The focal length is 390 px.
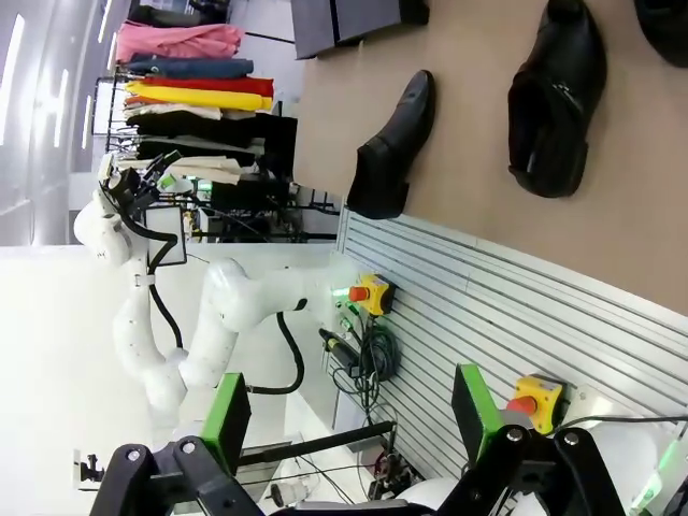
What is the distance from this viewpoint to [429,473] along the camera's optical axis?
32.78 inches

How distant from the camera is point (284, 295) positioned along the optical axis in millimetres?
955

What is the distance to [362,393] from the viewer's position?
3.387 feet

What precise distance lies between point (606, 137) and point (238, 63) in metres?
1.901

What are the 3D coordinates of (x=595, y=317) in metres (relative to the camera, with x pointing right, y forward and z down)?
(0.380, 0.509, 0.079)

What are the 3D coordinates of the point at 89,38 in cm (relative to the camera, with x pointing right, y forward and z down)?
(-277.6, 305.2, -247.2)

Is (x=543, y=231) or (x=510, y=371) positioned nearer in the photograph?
(x=543, y=231)

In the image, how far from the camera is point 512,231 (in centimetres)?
49.6

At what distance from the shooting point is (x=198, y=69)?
1735 mm

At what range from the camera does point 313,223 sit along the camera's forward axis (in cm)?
298.0

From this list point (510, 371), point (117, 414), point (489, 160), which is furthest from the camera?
point (117, 414)

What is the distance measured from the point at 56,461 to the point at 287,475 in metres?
0.900

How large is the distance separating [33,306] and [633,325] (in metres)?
1.513

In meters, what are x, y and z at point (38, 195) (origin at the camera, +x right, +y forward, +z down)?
(-2.899, 2.824, -0.668)

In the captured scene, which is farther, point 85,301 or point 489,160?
point 85,301

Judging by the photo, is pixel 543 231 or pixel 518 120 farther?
pixel 543 231

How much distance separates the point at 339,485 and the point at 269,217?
321.4 cm

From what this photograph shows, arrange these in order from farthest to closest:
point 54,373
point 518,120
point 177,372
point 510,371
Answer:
1. point 54,373
2. point 177,372
3. point 510,371
4. point 518,120

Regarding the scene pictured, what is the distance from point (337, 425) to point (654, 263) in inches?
44.53

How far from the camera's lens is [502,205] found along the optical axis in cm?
50.7

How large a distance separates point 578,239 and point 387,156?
0.327 meters

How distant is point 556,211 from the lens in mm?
434

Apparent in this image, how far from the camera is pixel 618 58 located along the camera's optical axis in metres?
0.326
